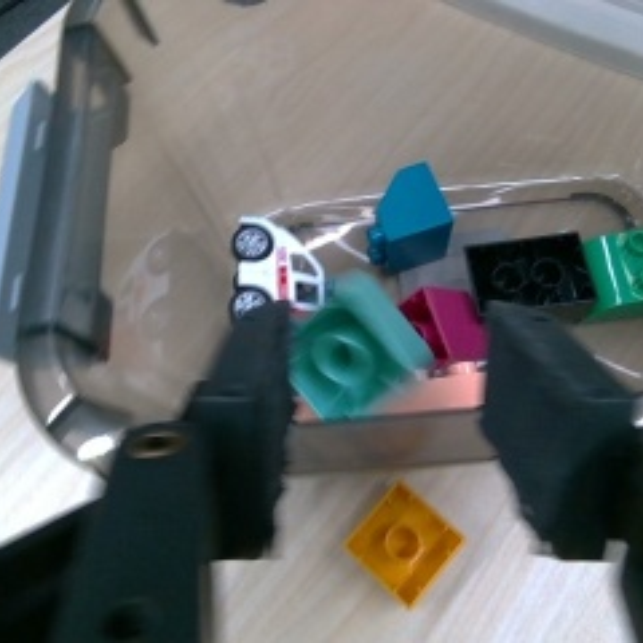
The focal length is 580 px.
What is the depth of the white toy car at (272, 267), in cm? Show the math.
True span: about 3.4 cm
Opposite edges: (239, 267), (322, 267)
Span in the image = 322 - 239 = 83 px
Distance from the camera = focal length * true span / span in the image = 580 * 3.4 / 83 = 23.8 cm
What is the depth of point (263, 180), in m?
0.296
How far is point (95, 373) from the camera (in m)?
0.137
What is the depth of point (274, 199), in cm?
29.1
